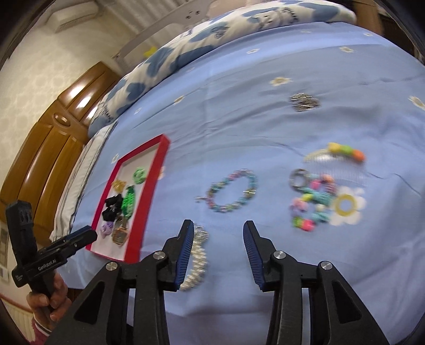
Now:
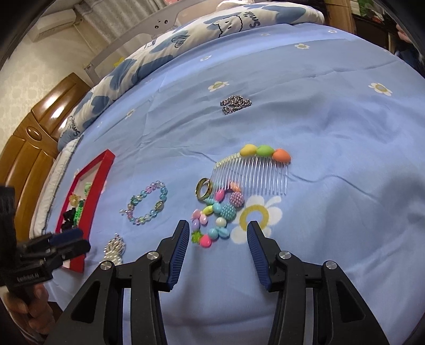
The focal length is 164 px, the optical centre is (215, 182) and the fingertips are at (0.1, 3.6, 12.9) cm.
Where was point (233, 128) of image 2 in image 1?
[311, 126]
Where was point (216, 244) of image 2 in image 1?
[318, 227]
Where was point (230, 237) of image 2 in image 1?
[330, 221]
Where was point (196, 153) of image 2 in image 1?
[279, 145]
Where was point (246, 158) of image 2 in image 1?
[332, 154]
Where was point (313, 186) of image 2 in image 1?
[383, 182]
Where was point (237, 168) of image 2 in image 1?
[325, 162]
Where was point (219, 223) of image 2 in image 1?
[320, 209]
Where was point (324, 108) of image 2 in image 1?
[382, 118]
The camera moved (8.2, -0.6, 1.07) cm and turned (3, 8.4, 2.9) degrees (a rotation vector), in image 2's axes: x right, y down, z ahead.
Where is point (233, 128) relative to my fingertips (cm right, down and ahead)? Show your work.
In image 1: (311, 126)
Lens distortion: too large to triangulate
Depth ~ 21.3 cm
Right of the camera ~ 2.4 cm
Down from the camera ~ -7.3 cm
Offset = (right, down, depth) - fingertips = (2.4, -7.3, 21.3) - (0.1, 3.6, 12.9) = (2.3, -10.9, 8.4) cm
Between the fingers? no
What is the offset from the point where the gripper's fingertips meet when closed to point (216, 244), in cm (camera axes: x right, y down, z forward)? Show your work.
In image 1: (318, 227)
Lens distortion: too large to triangulate
Depth ~ 13.4 cm
Right of the camera ~ 0.1 cm
Down from the camera ~ 5.3 cm
Offset = (right, down, depth) - fingertips = (0.1, 5.3, 13.4) - (0.1, 3.6, 12.9) = (0.0, 1.7, 0.5) cm
Between the fingers? maybe
